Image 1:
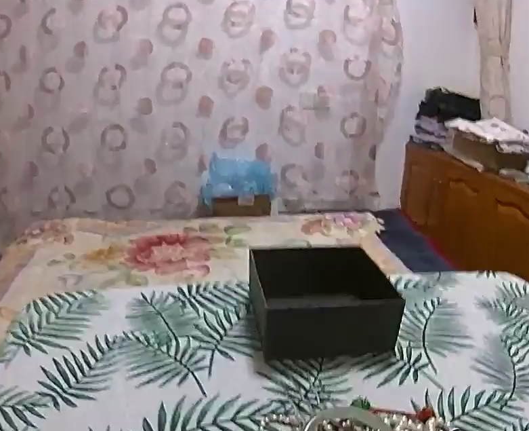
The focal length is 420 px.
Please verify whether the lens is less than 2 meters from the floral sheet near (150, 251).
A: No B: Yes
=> B: Yes
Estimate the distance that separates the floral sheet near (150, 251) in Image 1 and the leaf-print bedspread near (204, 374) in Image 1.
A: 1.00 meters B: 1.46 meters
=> A: 1.00 meters
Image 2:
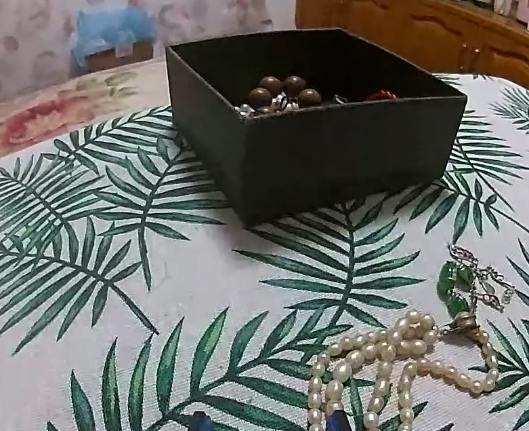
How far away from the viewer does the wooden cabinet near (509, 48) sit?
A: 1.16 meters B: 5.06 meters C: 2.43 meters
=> A: 1.16 meters
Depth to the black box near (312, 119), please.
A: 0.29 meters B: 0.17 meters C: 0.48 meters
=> B: 0.17 meters
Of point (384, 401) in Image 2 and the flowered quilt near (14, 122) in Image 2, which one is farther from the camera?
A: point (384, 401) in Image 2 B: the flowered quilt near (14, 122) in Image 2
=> B: the flowered quilt near (14, 122) in Image 2
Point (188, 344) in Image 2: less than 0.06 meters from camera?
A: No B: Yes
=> A: No
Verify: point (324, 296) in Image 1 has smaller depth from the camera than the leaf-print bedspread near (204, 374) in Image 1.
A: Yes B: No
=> B: No
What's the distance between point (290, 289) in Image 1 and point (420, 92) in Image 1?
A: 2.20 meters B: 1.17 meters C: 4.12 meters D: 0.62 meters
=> A: 2.20 meters
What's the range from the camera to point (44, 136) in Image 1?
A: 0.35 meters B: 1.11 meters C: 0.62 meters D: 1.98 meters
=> D: 1.98 meters
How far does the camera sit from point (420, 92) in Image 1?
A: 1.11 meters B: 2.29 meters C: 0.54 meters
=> B: 2.29 meters
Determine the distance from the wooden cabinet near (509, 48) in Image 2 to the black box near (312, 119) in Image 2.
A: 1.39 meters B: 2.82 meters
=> A: 1.39 meters
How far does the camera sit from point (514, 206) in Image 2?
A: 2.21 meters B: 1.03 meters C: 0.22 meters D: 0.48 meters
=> C: 0.22 meters
